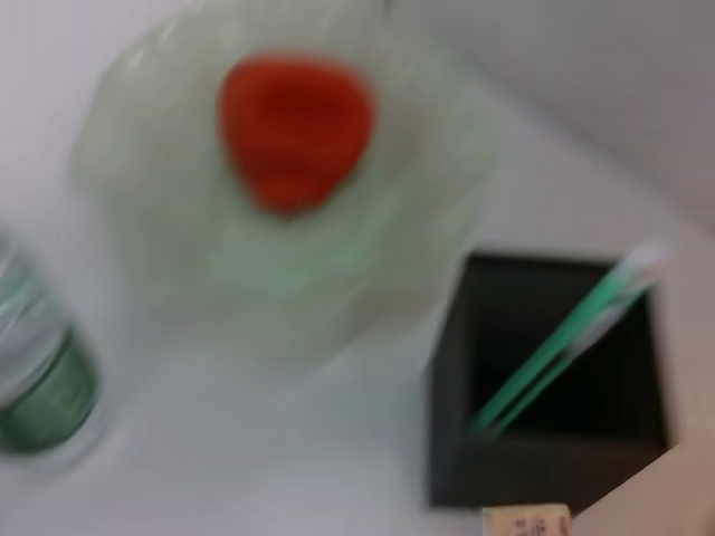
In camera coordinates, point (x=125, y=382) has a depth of 13.4 inches.
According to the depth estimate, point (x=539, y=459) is 9.5 inches from the camera.
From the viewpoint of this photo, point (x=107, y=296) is 14.3 inches away.
